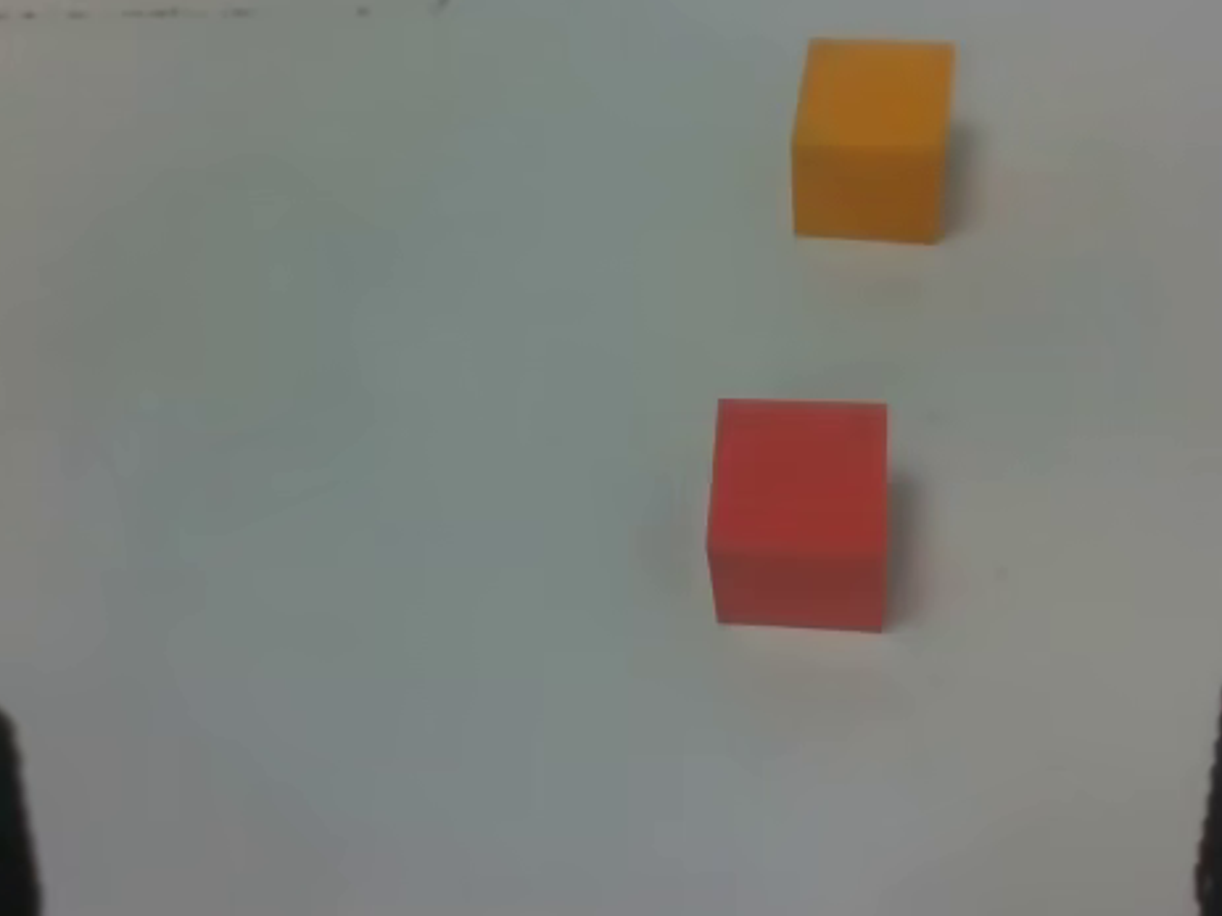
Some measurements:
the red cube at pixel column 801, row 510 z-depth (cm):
36.5
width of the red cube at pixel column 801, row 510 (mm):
40
